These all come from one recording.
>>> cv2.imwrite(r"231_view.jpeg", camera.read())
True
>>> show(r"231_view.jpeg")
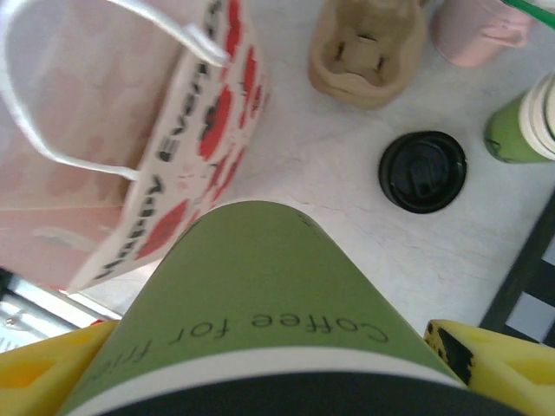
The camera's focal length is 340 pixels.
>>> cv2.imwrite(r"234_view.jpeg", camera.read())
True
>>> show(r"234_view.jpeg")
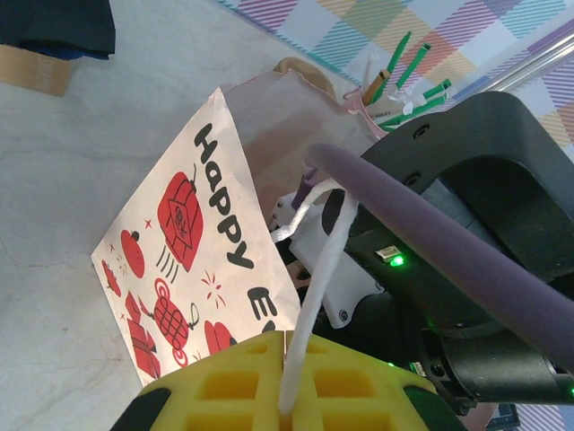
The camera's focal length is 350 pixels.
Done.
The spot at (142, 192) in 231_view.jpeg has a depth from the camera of 18cm.
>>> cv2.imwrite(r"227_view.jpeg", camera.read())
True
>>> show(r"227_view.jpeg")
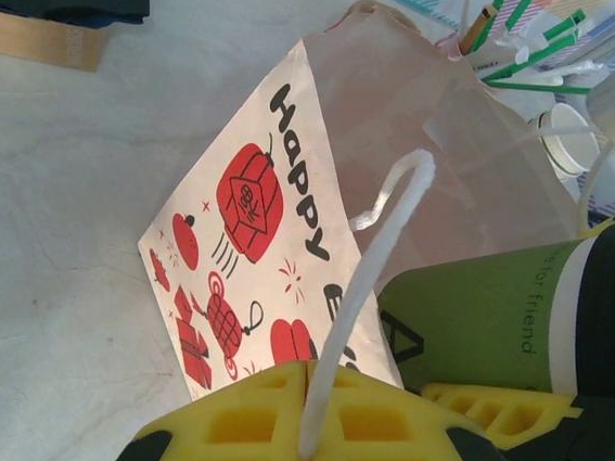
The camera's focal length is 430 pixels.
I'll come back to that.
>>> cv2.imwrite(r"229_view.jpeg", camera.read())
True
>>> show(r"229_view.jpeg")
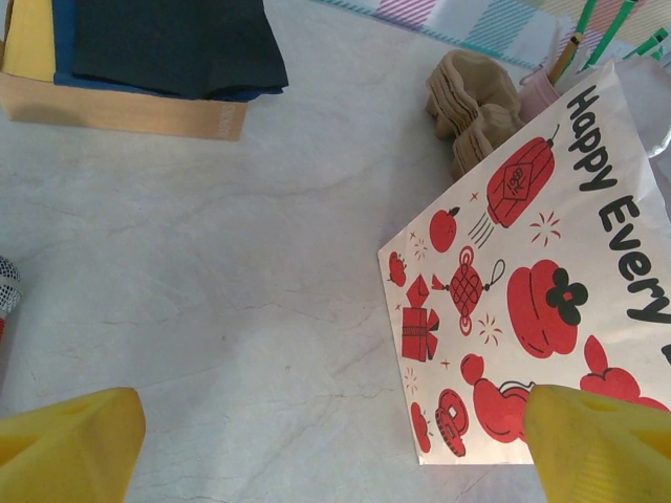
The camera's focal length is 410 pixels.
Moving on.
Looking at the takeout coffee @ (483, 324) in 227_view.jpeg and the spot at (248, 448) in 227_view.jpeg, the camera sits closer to the spot at (248, 448) in 227_view.jpeg.
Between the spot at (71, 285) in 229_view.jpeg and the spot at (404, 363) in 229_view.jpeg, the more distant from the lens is the spot at (404, 363) in 229_view.jpeg.
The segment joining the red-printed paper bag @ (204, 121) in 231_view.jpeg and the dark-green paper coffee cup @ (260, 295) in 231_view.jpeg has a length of 17cm.
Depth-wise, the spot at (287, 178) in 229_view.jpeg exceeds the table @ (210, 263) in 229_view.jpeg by 7cm.
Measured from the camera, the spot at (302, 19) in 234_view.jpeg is 67cm away.
